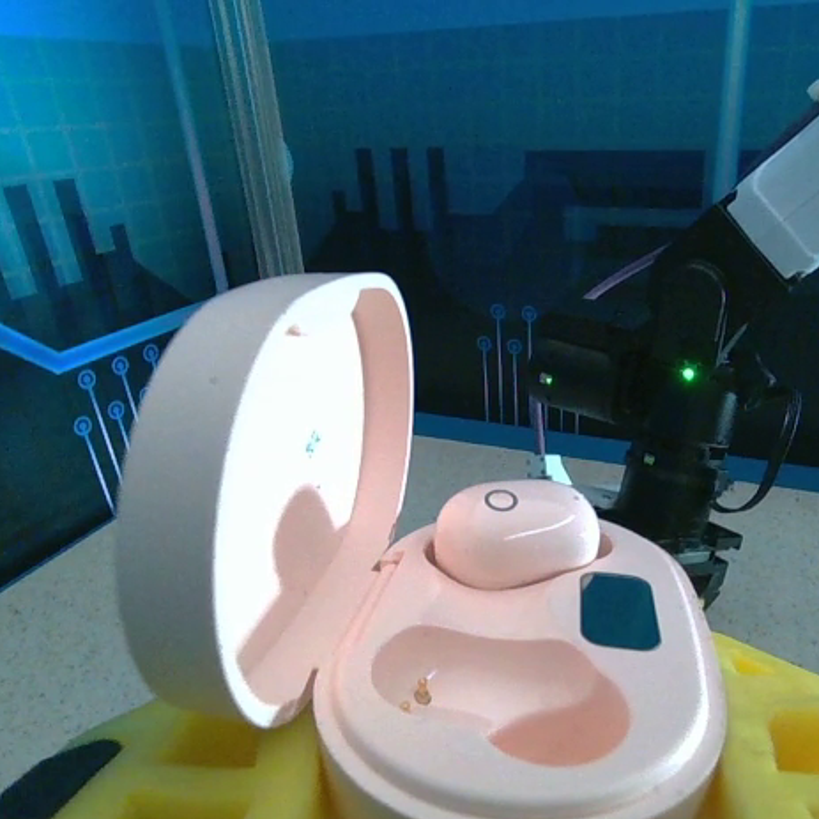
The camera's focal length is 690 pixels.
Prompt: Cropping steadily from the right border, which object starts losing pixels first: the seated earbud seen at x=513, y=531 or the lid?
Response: the seated earbud

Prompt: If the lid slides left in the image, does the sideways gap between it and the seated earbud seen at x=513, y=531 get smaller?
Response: no

